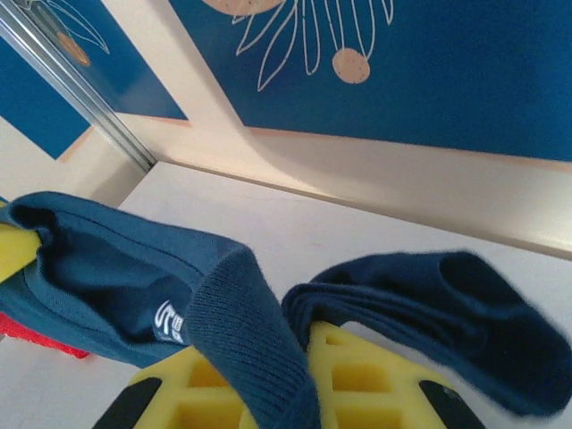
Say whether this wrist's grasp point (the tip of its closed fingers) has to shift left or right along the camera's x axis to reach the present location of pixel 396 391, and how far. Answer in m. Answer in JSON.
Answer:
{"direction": "right", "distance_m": 0.018}

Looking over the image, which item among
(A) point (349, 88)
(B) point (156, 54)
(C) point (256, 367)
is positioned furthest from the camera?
(B) point (156, 54)

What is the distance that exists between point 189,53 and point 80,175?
44.3 centimetres

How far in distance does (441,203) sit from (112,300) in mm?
347

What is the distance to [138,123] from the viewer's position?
0.676 m

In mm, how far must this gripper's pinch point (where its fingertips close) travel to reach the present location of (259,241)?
423

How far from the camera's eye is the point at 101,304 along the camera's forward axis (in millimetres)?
165

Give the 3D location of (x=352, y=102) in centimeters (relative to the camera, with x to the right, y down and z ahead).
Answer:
(6.6, -10.8, 33.6)

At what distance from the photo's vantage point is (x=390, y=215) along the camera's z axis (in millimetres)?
466

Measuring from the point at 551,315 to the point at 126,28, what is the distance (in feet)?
1.854

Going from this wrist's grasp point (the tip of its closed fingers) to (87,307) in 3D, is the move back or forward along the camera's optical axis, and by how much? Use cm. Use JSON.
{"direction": "forward", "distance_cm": 6.9}

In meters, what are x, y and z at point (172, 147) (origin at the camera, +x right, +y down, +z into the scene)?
(-0.218, -0.131, 0.682)

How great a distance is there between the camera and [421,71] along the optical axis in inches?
10.69

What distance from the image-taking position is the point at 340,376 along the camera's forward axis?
70mm

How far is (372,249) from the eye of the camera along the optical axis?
0.435 m

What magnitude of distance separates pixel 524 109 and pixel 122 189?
0.759 metres

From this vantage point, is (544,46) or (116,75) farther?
(116,75)

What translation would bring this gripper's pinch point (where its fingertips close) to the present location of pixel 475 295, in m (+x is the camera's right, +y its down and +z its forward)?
(0.063, -0.006, 0.023)

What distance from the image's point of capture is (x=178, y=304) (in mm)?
131

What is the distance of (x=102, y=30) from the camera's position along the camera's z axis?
1.550 feet

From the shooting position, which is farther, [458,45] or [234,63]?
[234,63]

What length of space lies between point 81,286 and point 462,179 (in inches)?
13.01

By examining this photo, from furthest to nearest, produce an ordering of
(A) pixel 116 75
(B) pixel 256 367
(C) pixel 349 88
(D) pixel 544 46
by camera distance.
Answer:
(A) pixel 116 75 → (C) pixel 349 88 → (D) pixel 544 46 → (B) pixel 256 367

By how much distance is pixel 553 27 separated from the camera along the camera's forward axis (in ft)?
0.668

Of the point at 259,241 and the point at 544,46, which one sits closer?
the point at 544,46

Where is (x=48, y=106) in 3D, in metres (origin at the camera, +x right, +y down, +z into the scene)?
(-0.434, -0.199, 0.640)

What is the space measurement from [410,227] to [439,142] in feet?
0.456
